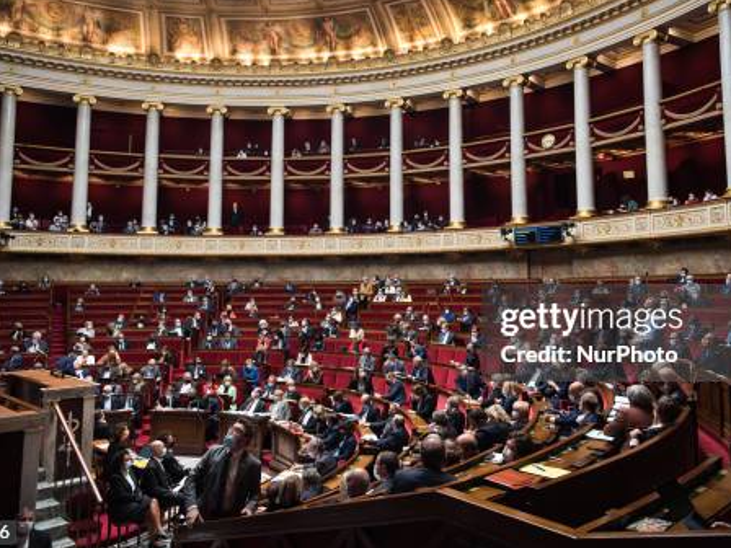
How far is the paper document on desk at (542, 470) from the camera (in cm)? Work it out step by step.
Opposite edges: (519, 469), (570, 472)
Physical size: about 40.2 cm
Apparent size = sqrt((570 - 519)^2 + (472 - 469)^2) = 51 px
Focal length: about 600 px
Distance from the camera = focal length * physical size / apparent size = 600 * 40.2 / 51 = 472.9 cm
